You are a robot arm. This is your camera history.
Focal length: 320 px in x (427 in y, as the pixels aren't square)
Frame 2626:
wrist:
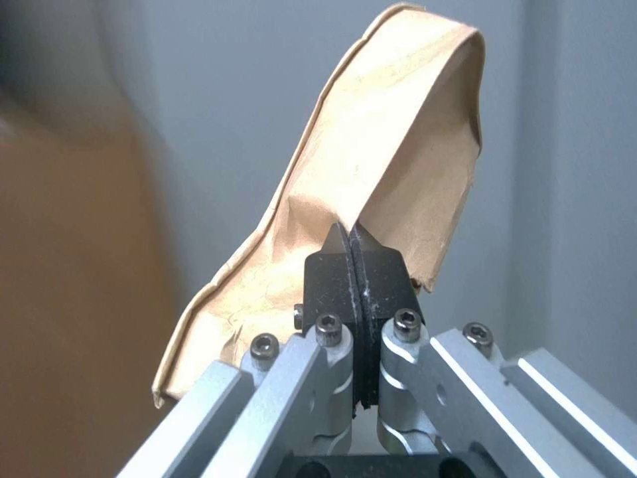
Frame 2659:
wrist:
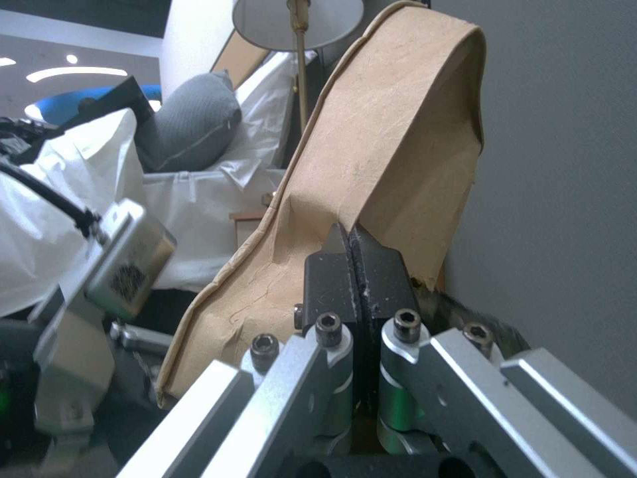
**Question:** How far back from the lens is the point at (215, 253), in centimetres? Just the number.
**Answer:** 71.1

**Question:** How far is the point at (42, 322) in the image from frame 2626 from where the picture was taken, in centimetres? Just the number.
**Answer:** 40.8

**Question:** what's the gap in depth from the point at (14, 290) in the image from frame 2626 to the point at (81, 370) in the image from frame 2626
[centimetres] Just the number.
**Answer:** 7.3

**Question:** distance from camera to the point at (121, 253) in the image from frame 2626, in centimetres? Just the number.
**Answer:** 49.4

